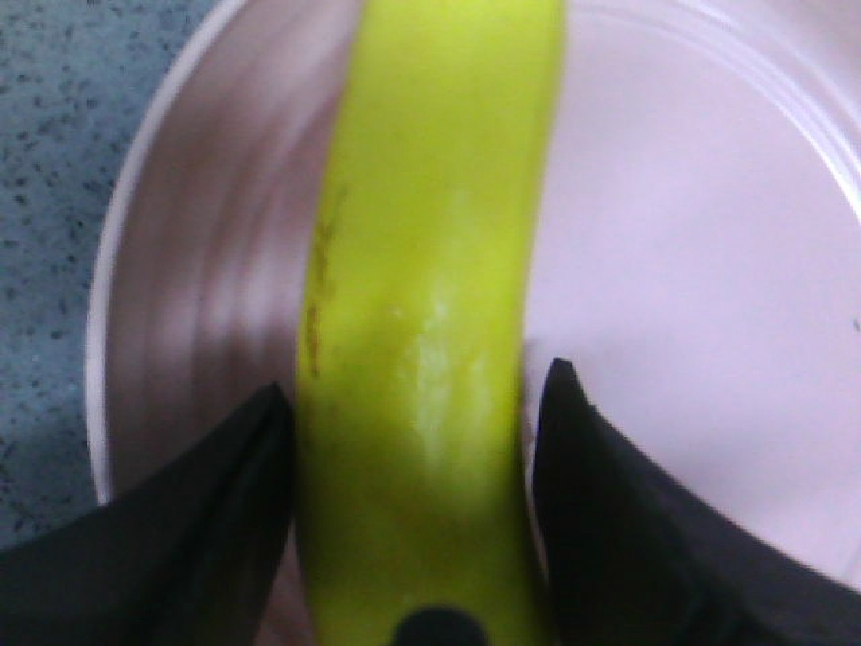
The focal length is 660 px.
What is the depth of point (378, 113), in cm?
10.6
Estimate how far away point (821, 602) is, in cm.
6.5
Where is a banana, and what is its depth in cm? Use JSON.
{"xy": [410, 517], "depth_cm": 9.8}
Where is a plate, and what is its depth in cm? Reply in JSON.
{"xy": [694, 283], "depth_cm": 15.2}
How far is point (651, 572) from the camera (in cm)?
7.9
